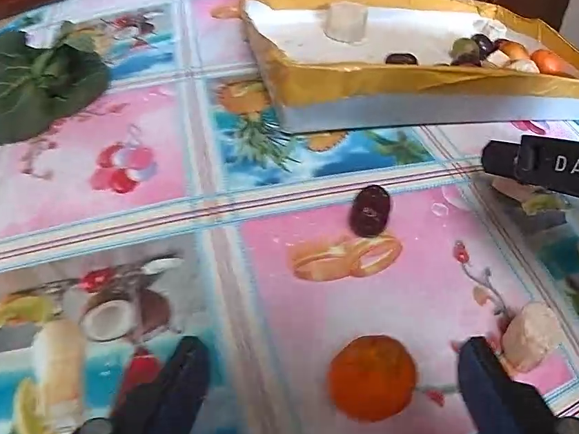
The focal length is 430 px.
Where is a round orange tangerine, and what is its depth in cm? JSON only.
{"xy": [372, 376], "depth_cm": 13.7}
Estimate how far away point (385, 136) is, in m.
0.266
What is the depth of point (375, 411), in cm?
13.8
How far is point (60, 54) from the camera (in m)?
0.244
